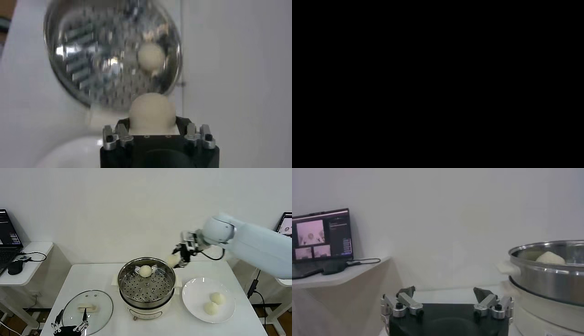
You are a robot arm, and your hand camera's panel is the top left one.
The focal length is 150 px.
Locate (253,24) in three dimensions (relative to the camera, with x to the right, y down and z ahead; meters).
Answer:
(0.311, -0.183, 0.437)

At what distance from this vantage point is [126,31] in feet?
1.311

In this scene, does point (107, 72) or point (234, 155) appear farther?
point (234, 155)

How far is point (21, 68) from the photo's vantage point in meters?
0.407

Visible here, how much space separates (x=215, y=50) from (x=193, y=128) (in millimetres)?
445

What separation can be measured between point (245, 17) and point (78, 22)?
48.2cm

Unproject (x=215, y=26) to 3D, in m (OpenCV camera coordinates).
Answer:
(0.254, -0.223, 0.554)

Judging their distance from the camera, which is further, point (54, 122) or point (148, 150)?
point (54, 122)

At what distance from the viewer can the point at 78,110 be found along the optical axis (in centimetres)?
44.7

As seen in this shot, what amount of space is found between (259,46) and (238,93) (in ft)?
0.464

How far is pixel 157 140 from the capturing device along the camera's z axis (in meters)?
0.156

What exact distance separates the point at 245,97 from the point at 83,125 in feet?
1.566

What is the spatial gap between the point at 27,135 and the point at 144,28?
41.6 centimetres

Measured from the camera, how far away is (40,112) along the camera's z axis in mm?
405

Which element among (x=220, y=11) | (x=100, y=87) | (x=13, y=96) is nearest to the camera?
(x=100, y=87)

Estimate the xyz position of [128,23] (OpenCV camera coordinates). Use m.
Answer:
(-0.050, -0.172, 0.404)

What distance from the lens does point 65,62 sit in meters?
0.319

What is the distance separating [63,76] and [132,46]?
18.6 centimetres

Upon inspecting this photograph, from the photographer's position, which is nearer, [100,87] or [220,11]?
[100,87]

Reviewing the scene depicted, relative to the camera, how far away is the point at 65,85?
0.300 m

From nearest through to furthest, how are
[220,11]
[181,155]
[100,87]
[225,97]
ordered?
[181,155] < [100,87] < [225,97] < [220,11]

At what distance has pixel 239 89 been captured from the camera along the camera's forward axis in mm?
447

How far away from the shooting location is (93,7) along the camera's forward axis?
370mm
